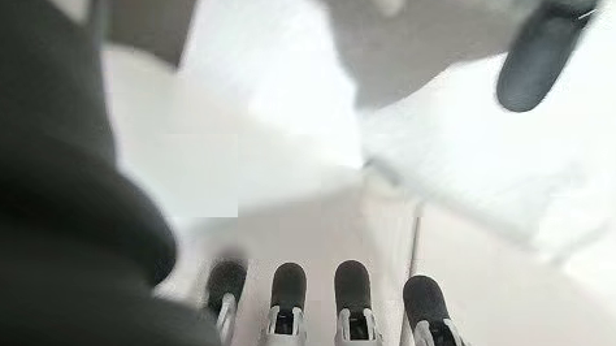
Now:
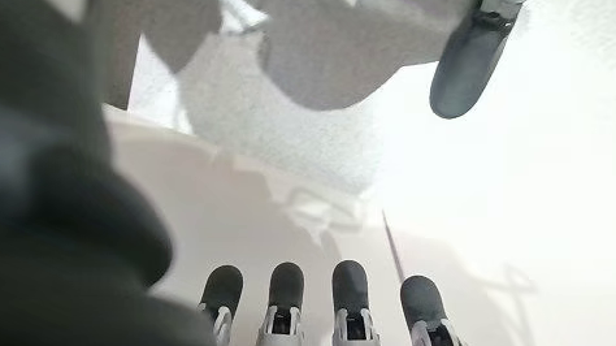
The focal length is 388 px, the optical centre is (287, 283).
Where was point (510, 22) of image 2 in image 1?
[585, 14]
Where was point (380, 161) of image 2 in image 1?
[428, 152]
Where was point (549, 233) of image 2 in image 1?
[602, 253]
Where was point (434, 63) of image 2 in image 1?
[503, 51]
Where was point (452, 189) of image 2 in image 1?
[502, 191]
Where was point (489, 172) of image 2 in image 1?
[545, 177]
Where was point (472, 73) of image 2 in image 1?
[541, 66]
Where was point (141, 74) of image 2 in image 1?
[202, 37]
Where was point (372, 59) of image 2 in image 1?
[436, 41]
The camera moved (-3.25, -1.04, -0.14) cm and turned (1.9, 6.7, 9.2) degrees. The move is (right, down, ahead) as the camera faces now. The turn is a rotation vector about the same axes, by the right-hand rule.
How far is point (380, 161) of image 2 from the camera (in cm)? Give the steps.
In image 1: (428, 152)
Lens distortion: small
With the camera's turn undone = (428, 152) rotated by (-1.9, -6.7, -9.2) degrees = (357, 154)
Shift in x = 357 - 380 = -23 px
Pixels from centre = 357 - 287 = 70 px
Depth = (focal length * move right - pixels from centre * move ahead) / shift = (388 * (-3.25) - 70 * (-0.14)) / (-23) = (-1261 - (-9.8)) / (-23) = -1251.2 / (-23) = 54.4 cm
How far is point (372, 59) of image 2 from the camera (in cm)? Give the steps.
In image 1: (436, 41)
Lens distortion: small
With the camera's turn undone = (436, 41) rotated by (-1.9, -6.7, -9.2) degrees = (347, 50)
Shift in x = 347 - 372 = -25 px
Pixels from centre = 347 - 287 = 60 px
Depth = (focal length * move right - pixels from centre * move ahead) / shift = (388 * (-3.25) - 60 * (-0.14)) / (-25) = (-1261 - (-8.4)) / (-25) = -1252.6 / (-25) = 50.1 cm
